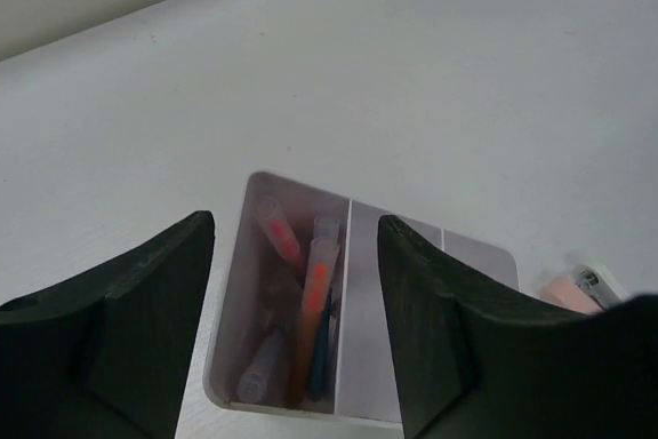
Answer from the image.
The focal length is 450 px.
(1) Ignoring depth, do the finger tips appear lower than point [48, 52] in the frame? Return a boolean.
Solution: True
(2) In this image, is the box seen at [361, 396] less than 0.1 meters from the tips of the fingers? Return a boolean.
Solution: True
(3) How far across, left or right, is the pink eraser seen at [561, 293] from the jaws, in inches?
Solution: 6.6 inches to the right
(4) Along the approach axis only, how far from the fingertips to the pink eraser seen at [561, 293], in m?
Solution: 0.039 meters
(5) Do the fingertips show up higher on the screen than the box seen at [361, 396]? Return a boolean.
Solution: True
